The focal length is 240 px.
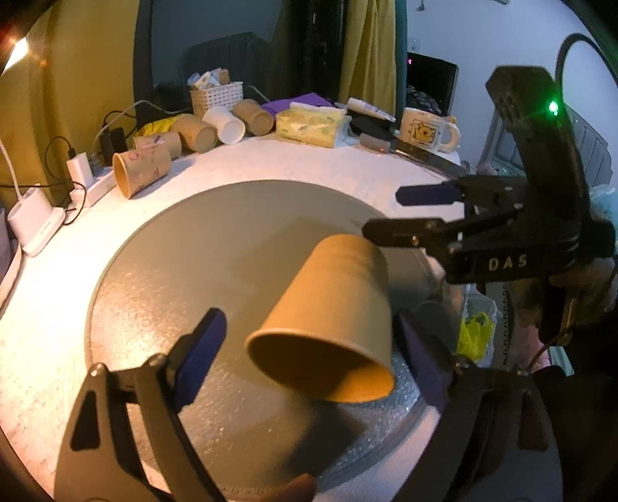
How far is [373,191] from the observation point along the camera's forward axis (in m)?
0.29

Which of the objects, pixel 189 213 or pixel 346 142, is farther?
pixel 346 142

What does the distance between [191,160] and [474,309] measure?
0.85m

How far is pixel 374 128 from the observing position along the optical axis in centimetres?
45.3

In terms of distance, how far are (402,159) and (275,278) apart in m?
0.34

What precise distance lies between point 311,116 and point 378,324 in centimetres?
39.0

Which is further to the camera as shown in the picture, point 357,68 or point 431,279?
point 357,68

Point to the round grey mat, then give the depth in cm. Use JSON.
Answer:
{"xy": [192, 251], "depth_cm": 19.8}

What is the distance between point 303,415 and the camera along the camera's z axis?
4.33 inches

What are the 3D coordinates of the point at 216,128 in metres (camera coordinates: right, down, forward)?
(-0.169, -0.226, 0.377)

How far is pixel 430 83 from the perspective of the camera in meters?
1.26

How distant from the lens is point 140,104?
0.34 m

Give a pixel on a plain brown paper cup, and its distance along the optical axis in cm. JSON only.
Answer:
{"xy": [331, 309], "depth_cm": 8.8}

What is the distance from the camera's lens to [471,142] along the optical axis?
1582mm

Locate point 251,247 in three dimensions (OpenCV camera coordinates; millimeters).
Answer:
(-49, -2, 205)

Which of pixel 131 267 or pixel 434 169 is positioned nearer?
pixel 131 267

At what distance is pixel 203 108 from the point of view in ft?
1.33

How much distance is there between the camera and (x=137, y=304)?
151 mm

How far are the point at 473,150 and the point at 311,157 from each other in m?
2.09
